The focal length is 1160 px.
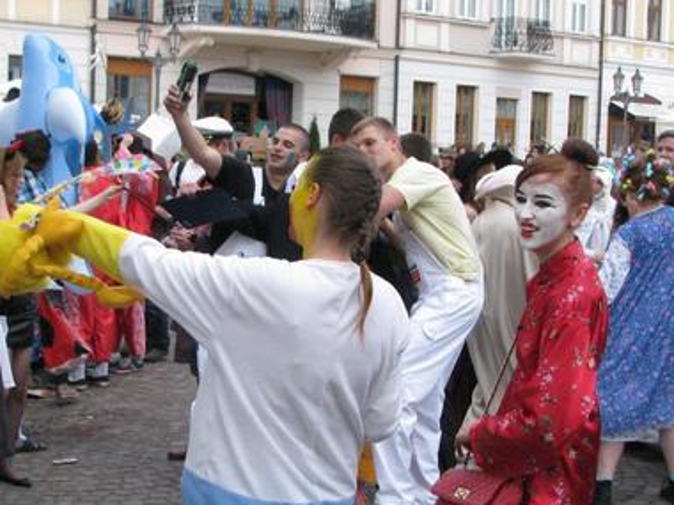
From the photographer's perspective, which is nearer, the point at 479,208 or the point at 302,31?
the point at 479,208

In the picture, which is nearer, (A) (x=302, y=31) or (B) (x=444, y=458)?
(B) (x=444, y=458)

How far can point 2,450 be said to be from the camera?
143 inches

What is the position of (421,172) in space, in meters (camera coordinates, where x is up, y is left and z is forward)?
(0.39, -0.42, 5.76)

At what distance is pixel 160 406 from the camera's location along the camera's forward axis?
8979mm

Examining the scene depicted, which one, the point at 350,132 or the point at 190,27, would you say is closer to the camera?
the point at 350,132

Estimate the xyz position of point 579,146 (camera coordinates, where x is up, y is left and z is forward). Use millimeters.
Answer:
(451, -1027, 4957)

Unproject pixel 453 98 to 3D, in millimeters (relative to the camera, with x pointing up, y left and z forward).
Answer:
(4660, -3510, 35277)

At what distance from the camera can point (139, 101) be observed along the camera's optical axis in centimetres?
2914

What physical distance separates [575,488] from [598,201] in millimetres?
5053

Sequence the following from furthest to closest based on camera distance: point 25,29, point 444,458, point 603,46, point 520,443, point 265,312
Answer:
point 603,46
point 25,29
point 444,458
point 520,443
point 265,312

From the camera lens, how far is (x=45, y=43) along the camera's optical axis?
24.1ft

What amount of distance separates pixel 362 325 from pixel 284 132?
3.73 metres

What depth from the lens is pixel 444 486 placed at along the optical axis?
11.1ft

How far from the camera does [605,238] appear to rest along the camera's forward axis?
8297 mm

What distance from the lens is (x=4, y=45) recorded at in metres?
28.0

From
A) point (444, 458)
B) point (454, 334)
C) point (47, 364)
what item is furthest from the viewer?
point (47, 364)

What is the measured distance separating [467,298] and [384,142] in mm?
888

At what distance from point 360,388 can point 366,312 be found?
7.9 inches

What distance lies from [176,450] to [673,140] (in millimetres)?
4278

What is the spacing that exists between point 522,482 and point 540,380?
1.01ft

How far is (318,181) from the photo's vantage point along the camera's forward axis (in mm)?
2913

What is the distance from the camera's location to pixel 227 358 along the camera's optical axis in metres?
2.76
